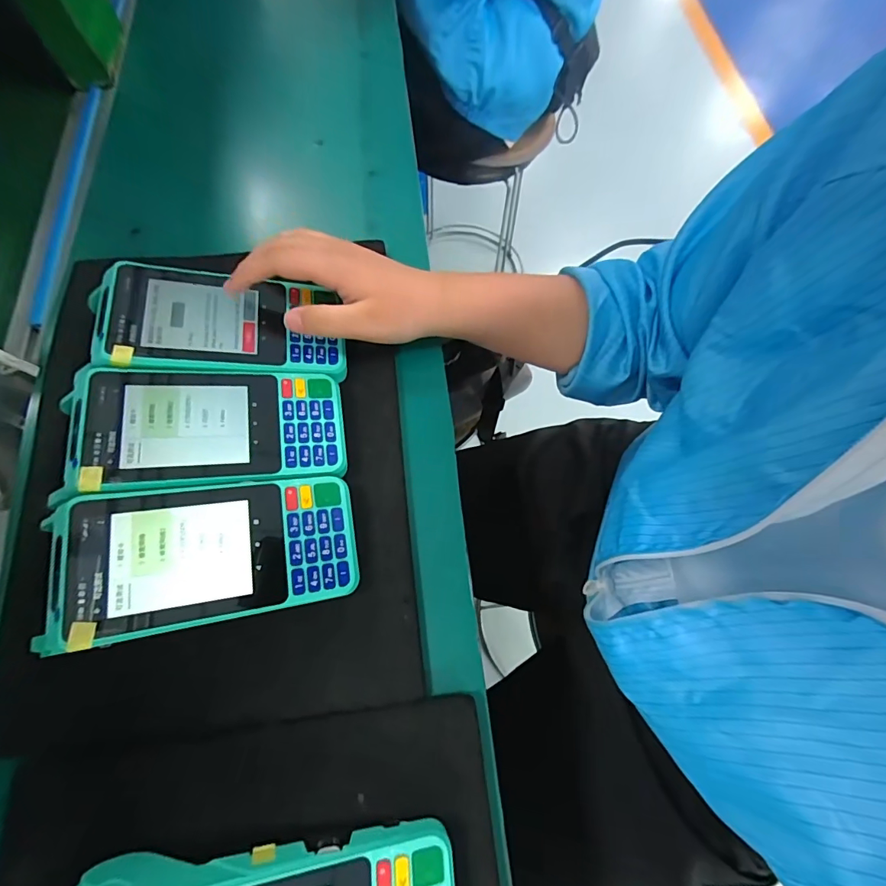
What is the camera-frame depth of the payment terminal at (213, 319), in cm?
30.3
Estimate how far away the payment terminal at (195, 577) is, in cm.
25.2
